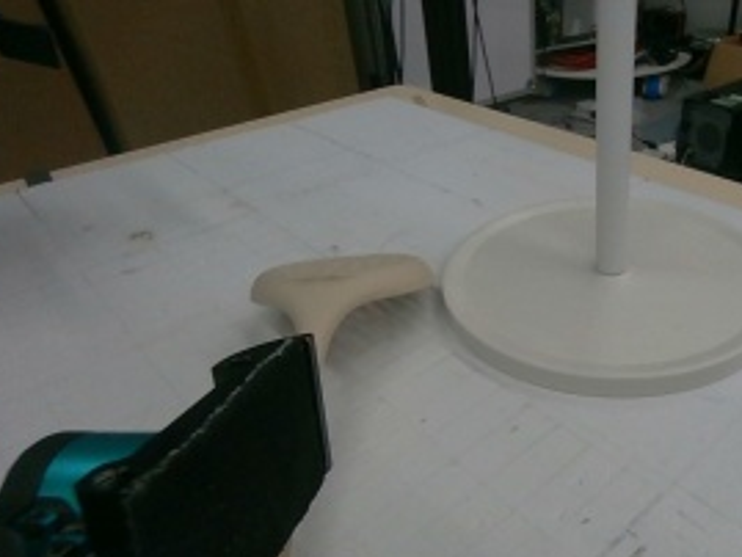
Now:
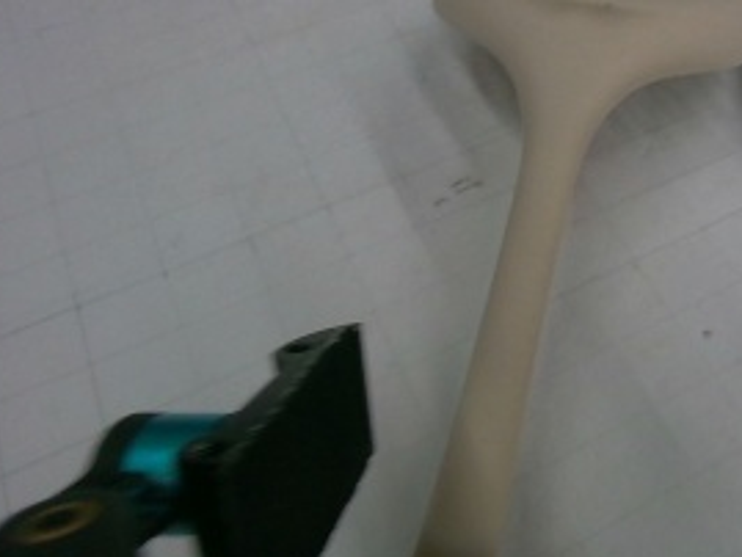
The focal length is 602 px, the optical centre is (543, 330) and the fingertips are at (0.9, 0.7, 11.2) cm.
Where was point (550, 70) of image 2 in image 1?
[312, 310]
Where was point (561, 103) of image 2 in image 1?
[318, 323]
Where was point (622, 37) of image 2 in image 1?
[344, 286]
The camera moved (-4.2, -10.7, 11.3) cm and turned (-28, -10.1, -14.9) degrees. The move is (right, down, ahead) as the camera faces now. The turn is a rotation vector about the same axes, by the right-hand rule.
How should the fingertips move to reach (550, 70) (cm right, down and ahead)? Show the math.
In image 1: (312, 310)
Lens distortion: small
Without the rotation = (312, 310) rotated by (28, 10.1, 14.9) degrees = (455, -60)
Disparity in y = -60 - 70 = -130 px
Pixels from centre = -60 - 330 = -390 px
Depth = (focal length * move down - pixels from centre * move ahead) / disparity = (602 * (-10.7) - (-390) * 11.3) / (-130) = (-6441.4 - (-4407)) / (-130) = -2034.4 / (-130) = 15.6 cm
Right of the camera = (x - centre x) * depth / focal length = (550 - 543) * 15.6 / 602 = 0.2 cm
Down from the camera = (y - centre y) * depth / focal length = (70 - 330) * 15.6 / 602 = -6.7 cm
From the fingertips = (right, down, depth) - fingertips = (0.2, -6.7, 15.6) - (0.9, 0.7, 11.2) = (-0.7, -7.4, 4.4) cm
Between the fingers? no
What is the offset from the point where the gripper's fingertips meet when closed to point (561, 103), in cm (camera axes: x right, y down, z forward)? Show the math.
In image 1: (318, 323)
Lens distortion: small
Without the rotation = (318, 323) rotated by (28, 10.1, 14.9) degrees = (460, -41)
Disparity in y = -41 - 103 = -144 px
Pixels from centre = -41 - 330 = -371 px
Depth = (focal length * move down - pixels from centre * move ahead) / disparity = (602 * (-10.7) - (-371) * 11.3) / (-144) = (-6441.4 - (-4192.3)) / (-144) = -2249.1 / (-144) = 15.6 cm
Right of the camera = (x - centre x) * depth / focal length = (561 - 543) * 15.6 / 602 = 0.5 cm
Down from the camera = (y - centre y) * depth / focal length = (103 - 330) * 15.6 / 602 = -5.9 cm
From the fingertips = (right, down, depth) - fingertips = (0.5, -5.9, 15.6) - (0.9, 0.7, 11.2) = (-0.4, -6.6, 4.4) cm
Between the fingers? no
